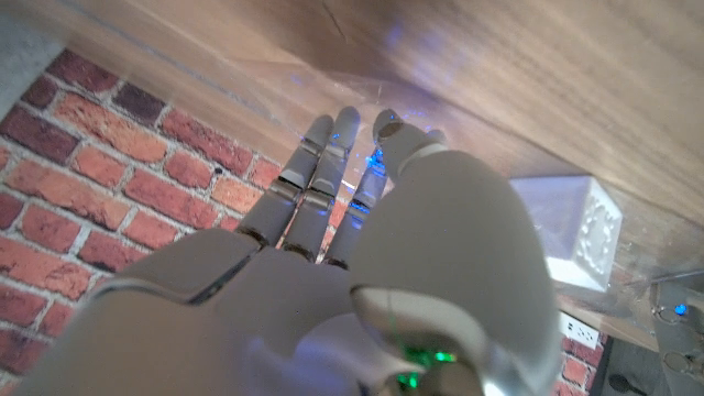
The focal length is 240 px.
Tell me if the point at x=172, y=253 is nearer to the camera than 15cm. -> Yep
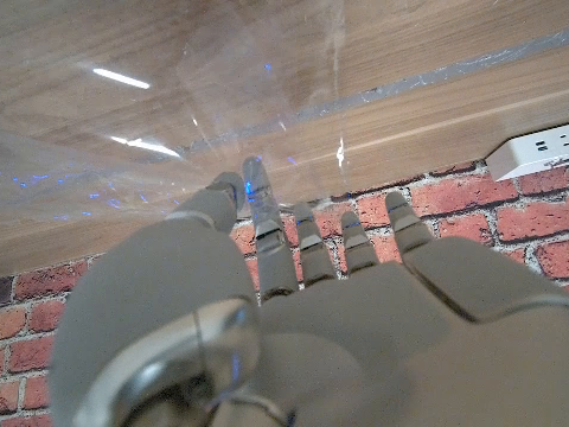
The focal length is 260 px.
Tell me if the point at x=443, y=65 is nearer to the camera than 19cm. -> Nope
